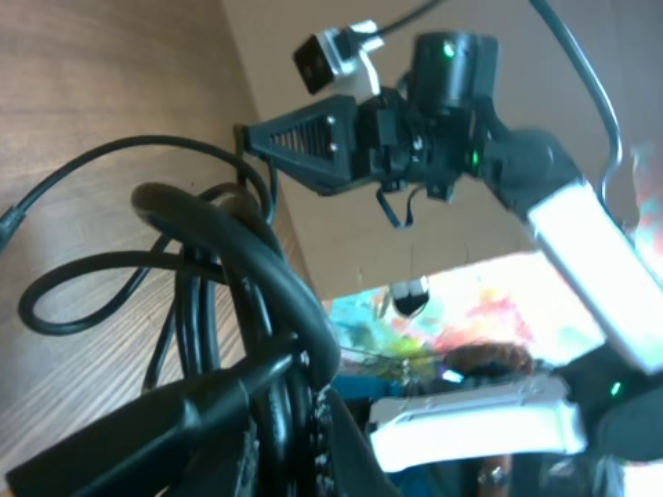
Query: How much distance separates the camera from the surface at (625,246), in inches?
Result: 15.3 inches
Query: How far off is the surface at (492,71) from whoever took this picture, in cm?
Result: 38.4 centimeters
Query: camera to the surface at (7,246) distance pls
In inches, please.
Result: 11.0 inches
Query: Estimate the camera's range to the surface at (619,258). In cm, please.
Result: 39.1 centimeters
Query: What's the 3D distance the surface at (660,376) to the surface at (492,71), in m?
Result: 0.293 meters
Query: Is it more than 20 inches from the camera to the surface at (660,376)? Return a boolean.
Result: false
